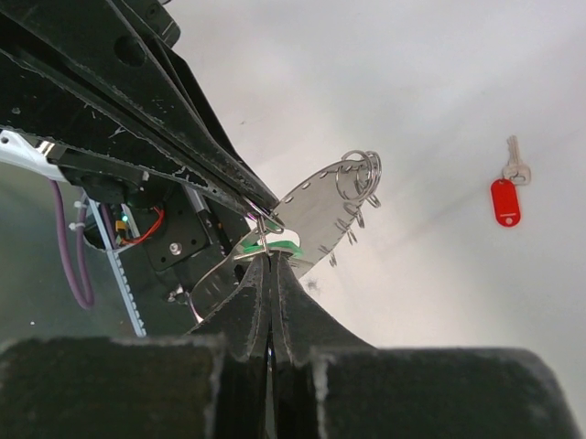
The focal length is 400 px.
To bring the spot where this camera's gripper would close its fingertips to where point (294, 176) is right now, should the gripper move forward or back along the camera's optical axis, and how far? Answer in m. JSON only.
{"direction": "forward", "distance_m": 0.294}

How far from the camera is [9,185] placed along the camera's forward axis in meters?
0.506

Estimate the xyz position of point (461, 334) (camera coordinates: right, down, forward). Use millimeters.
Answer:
(157, 108, 375)

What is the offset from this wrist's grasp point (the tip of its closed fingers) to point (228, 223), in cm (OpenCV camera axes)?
(-6.6, -1.2, 30.3)

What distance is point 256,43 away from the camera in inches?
19.59

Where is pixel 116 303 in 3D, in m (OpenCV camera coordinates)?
(-0.200, 0.095, 0.437)

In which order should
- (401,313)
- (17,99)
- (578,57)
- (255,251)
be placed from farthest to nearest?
(578,57) → (401,313) → (255,251) → (17,99)

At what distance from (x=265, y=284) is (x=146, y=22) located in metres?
0.108

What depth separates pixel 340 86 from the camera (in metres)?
0.462

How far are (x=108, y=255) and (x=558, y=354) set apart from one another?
0.469 m

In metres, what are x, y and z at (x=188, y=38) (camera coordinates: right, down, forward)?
(-0.141, -0.241, 0.519)

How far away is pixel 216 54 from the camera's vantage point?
1.654ft

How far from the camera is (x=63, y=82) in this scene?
102 millimetres

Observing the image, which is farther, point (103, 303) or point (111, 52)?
point (103, 303)

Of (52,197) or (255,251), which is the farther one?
(52,197)

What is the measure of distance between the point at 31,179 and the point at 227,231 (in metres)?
0.283

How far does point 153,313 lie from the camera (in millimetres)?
425

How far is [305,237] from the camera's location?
0.560 feet

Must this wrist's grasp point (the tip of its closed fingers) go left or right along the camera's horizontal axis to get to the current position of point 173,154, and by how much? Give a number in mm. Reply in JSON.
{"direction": "left", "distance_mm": 31}

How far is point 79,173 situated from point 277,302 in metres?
0.302

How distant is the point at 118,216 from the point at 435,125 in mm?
378

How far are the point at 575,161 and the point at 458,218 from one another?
125 mm

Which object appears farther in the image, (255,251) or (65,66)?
(255,251)

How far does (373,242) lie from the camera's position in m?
0.410

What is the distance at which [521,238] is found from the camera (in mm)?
388

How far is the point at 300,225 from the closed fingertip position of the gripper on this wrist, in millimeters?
26

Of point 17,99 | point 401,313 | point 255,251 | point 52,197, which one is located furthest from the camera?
point 52,197
